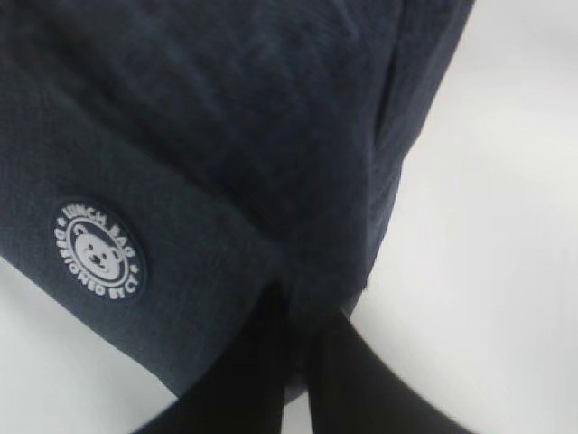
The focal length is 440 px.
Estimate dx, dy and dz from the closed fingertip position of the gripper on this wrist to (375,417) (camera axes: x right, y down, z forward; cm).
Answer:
(1.0, -0.5, -5.5)

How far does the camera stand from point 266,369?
8.2 cm

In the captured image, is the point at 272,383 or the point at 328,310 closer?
the point at 272,383

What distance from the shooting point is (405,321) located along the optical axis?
20.9 cm

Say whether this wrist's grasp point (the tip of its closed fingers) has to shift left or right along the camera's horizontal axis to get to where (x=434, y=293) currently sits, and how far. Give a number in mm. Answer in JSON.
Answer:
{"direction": "right", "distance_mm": 68}

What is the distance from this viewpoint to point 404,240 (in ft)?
0.744

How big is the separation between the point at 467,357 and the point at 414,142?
0.115 metres

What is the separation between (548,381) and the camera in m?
0.202

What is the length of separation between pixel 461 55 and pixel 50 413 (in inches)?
11.49

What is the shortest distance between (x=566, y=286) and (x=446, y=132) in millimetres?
101

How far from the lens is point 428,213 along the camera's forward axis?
9.23 inches

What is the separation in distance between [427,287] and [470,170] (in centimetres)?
7.4

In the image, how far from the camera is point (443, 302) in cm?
21.4

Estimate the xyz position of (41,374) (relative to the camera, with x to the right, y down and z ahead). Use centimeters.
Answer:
(-10.4, 7.3, 18.9)

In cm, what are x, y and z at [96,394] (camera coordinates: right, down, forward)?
(-8.1, 8.0, 18.7)

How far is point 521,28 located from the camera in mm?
298

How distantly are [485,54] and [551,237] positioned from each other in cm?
12.4

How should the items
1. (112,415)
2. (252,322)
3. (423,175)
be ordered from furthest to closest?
(423,175), (112,415), (252,322)

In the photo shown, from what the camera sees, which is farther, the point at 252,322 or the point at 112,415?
the point at 112,415

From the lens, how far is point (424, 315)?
211mm

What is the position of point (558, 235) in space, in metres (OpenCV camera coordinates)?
(0.141, 0.017, 0.234)

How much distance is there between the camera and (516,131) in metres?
0.261

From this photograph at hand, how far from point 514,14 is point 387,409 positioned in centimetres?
31.6

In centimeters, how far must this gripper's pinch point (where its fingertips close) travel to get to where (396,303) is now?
10.5

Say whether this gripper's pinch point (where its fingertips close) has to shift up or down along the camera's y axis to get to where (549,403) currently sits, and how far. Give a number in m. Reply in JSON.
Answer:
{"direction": "down", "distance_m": 0.054}

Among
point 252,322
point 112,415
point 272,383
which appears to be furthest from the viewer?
point 112,415
